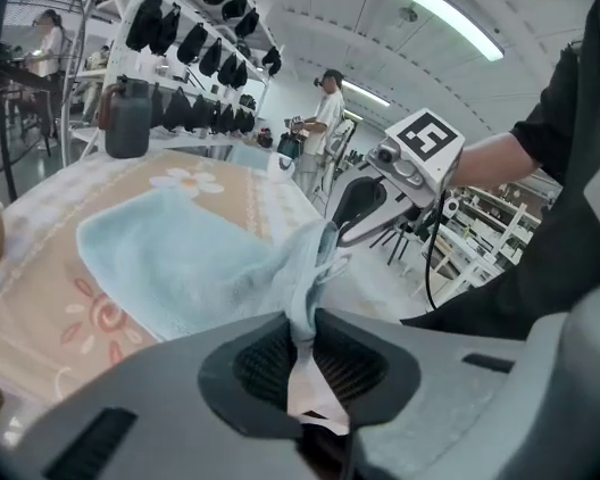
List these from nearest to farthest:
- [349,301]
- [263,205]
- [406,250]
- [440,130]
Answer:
1. [440,130]
2. [349,301]
3. [263,205]
4. [406,250]

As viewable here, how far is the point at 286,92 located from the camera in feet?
13.432

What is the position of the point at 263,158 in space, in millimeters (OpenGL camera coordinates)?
(-380, 827, -1615)

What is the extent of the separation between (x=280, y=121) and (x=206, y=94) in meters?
4.497

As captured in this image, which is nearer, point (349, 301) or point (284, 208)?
point (349, 301)

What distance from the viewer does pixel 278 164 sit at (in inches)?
21.26

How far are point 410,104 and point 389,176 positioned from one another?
507.5cm

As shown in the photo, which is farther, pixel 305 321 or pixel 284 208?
pixel 284 208

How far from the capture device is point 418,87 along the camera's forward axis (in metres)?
2.253

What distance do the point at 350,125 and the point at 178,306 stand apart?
6.046ft

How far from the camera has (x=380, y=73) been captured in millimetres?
2442

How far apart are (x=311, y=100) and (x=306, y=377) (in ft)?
19.598

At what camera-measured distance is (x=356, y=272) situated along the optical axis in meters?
0.329

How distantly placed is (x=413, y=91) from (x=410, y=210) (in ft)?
14.872

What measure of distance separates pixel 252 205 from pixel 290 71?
5587 millimetres

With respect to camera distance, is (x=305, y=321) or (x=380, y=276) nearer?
(x=305, y=321)

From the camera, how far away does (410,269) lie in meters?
2.217

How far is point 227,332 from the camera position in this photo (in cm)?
7.6

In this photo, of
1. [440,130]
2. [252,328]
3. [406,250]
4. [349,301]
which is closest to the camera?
[252,328]

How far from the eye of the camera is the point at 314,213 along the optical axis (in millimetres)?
484

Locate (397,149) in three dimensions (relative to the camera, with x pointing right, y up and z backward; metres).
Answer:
(0.114, 0.104, -0.169)

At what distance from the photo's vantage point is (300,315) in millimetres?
101

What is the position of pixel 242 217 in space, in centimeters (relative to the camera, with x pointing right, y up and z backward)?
(-11.6, 4.4, -33.5)
